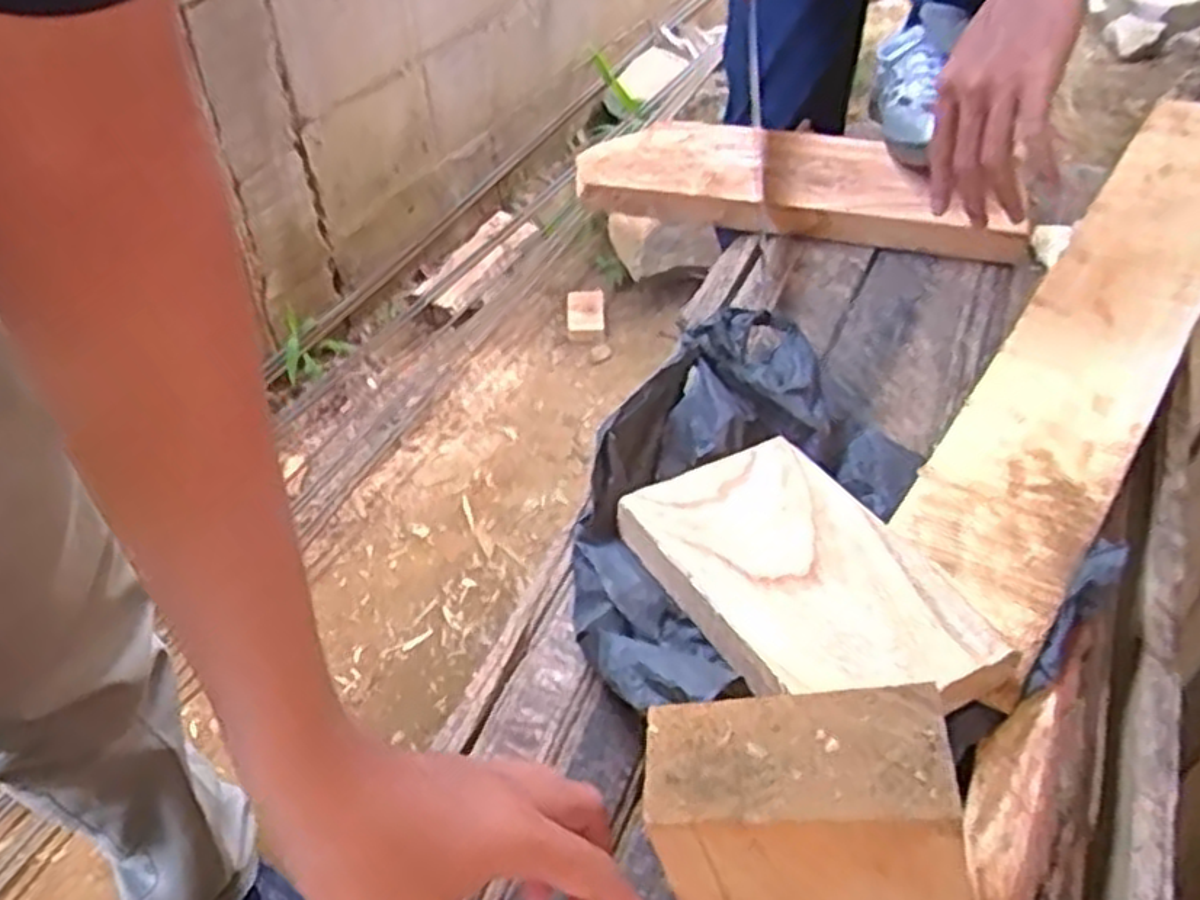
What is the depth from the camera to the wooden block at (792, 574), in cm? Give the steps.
Edge pixels: (726, 456), (948, 710)
Physical size across the view ≈ 18.0 cm
Size in pixels = sqrt((948 - 726)^2 + (710 - 456)^2) = 337 px
Focal length ≈ 950 px
Depth = focal length * physical size / size in pixels = 950 * 18.0 / 337 = 50.7 cm
